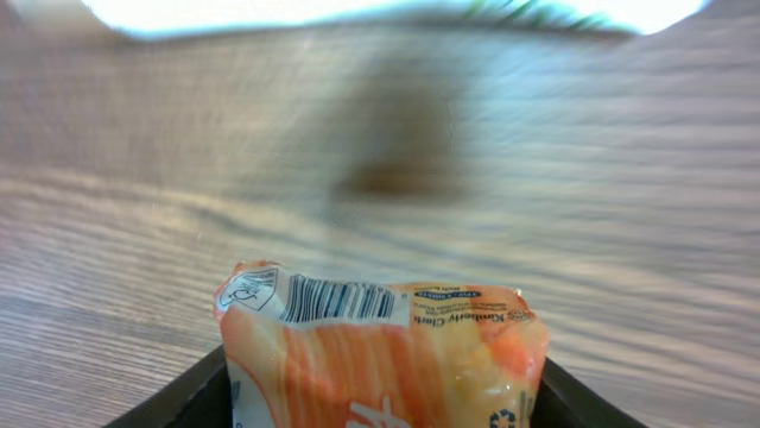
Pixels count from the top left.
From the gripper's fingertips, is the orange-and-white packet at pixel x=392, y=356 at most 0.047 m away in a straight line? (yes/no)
yes

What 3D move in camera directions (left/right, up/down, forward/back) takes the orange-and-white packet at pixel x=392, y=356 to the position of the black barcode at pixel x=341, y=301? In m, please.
0.009 m to the left / 0.008 m up / 0.006 m forward

